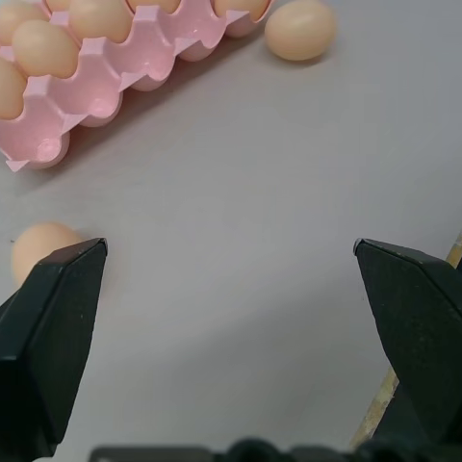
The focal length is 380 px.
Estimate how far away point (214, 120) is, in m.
0.255
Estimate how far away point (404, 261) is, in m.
0.081
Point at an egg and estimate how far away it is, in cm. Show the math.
Pixel: (301, 29)
Endpoints: (265, 30), (336, 30)
Span in pixels = 336 - 265 = 71 px
Actual span ≈ 4.7 cm
Distance from the camera = focal length × actual span / span in pixels = 380 × 4.7 / 71 = 25.2 cm
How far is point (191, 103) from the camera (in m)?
0.264
